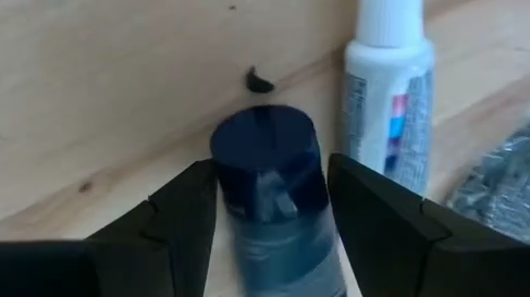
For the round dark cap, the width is 3 centimetres.
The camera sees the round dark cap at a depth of 10 centimetres.
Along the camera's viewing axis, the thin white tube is 10 centimetres out.
